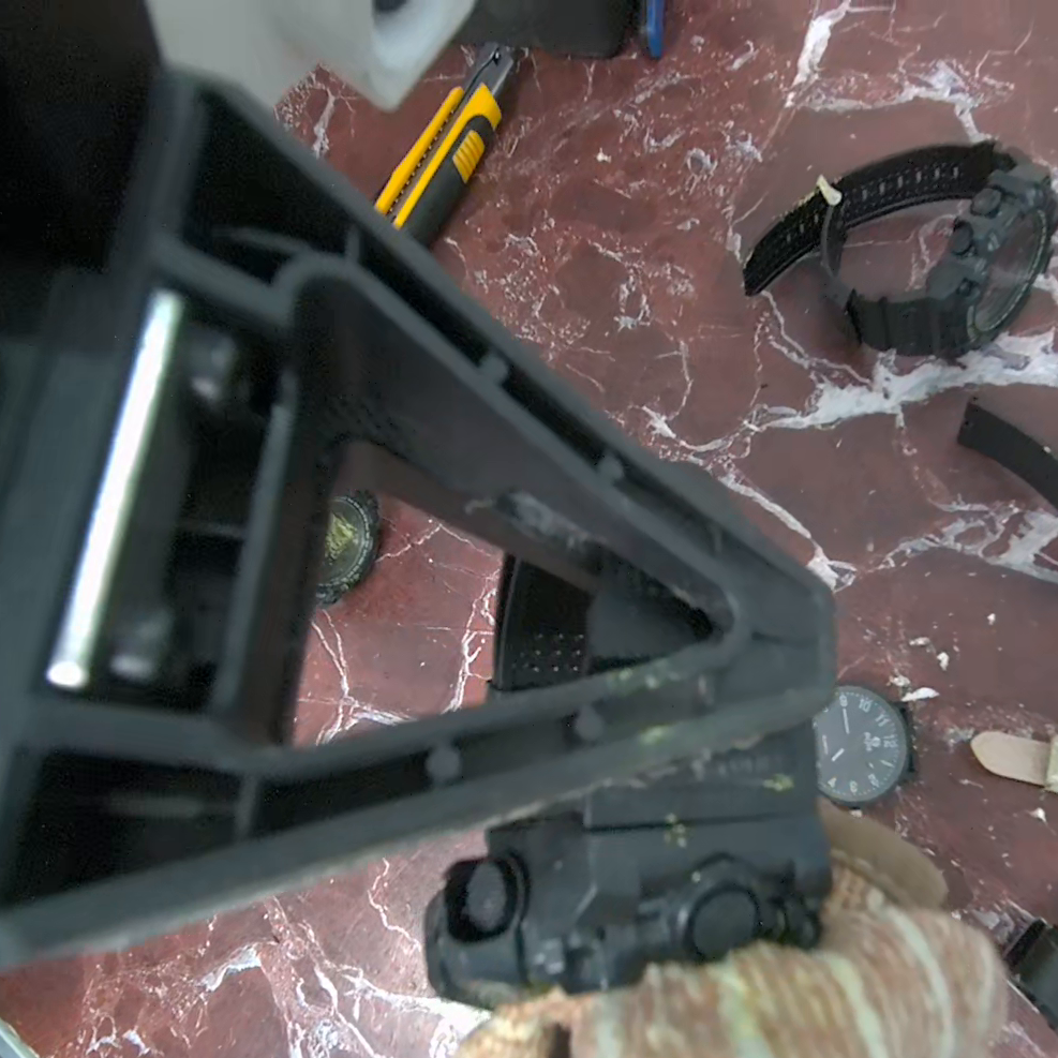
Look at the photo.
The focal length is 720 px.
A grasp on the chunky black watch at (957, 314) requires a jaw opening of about 90 millimeters.
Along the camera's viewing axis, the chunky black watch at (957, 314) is 249 millimeters out.
